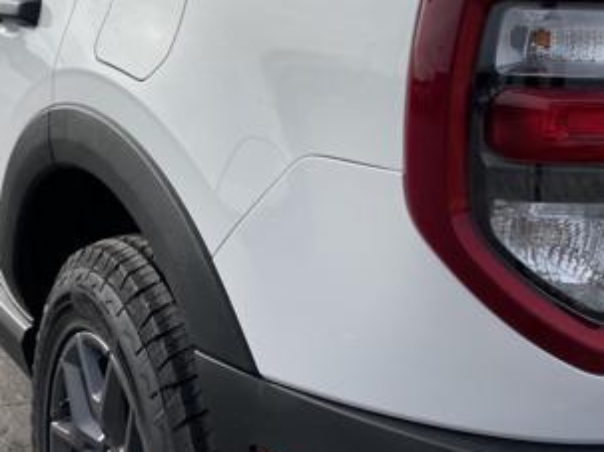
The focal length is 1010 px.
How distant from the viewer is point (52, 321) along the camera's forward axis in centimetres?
211

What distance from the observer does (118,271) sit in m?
1.82

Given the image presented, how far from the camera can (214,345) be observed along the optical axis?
155 cm

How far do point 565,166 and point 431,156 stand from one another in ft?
0.52

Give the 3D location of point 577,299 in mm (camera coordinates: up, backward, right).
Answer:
(-89, -1245, 337)

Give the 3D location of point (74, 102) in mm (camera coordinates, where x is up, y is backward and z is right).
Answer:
(238, -1929, -437)

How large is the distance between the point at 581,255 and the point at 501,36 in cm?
28

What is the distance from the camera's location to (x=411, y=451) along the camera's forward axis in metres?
1.31

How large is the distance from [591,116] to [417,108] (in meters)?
0.20

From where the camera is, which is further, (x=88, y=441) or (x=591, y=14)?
(x=88, y=441)

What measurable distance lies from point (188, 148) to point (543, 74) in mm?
607

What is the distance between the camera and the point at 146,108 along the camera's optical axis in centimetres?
167

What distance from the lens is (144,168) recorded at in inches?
66.5

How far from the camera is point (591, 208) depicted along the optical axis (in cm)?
122

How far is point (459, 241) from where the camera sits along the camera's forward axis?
1223 millimetres

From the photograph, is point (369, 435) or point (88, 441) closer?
point (369, 435)

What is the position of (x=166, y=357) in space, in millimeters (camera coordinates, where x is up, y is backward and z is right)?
(-213, -1676, -221)

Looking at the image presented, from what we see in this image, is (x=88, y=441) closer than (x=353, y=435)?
No

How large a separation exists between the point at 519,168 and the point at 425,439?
365 millimetres

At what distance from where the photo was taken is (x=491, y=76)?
47.0 inches

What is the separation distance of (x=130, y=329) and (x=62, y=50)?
0.61m
